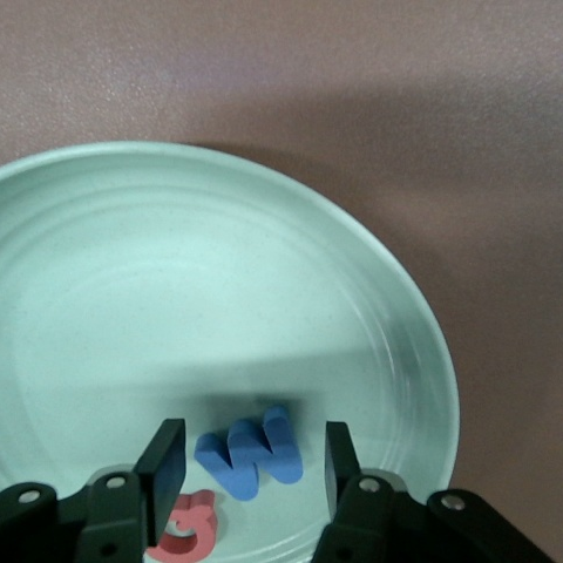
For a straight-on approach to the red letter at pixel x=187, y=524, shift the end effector 0.029 metres to the left and 0.039 metres down.
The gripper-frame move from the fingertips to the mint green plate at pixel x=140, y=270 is 0.040 metres to the left, 0.068 metres up and 0.001 metres forward.
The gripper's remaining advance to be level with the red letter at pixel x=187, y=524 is 0.020 metres.
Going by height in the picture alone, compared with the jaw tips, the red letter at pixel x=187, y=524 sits lower.
